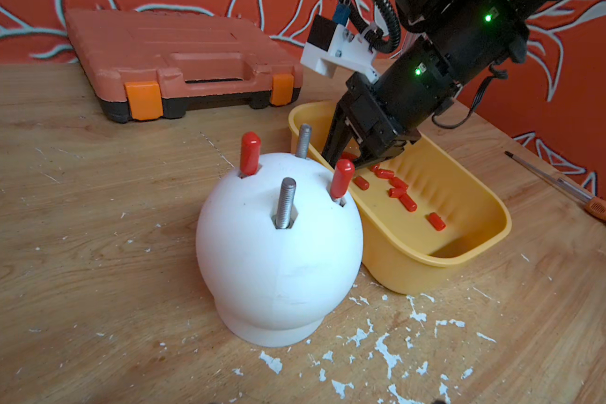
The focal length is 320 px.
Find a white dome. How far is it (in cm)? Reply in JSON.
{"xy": [279, 259], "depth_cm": 17.7}
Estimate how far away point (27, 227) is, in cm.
25.7
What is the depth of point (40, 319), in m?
0.215
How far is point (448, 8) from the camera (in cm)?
25.9
